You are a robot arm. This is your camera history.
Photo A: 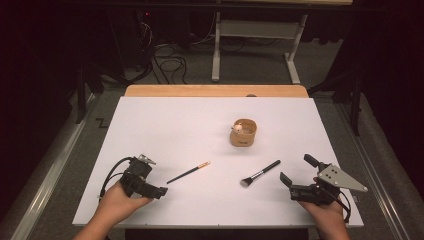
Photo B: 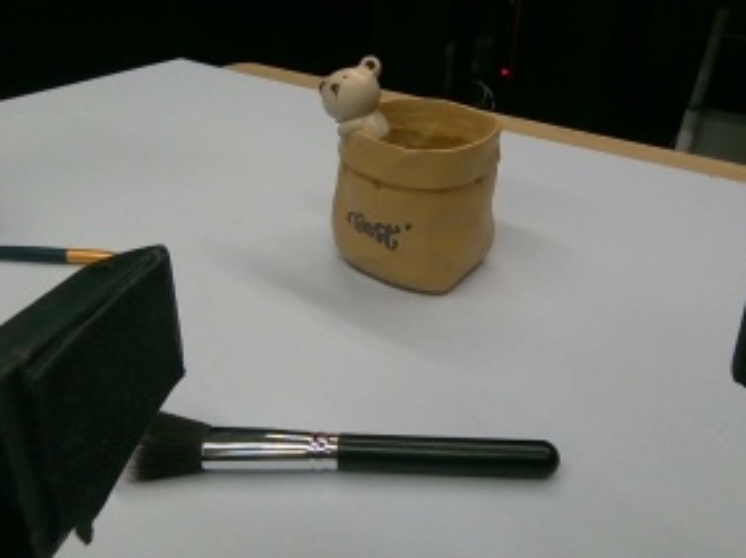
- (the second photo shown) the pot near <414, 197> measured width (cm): 7.5
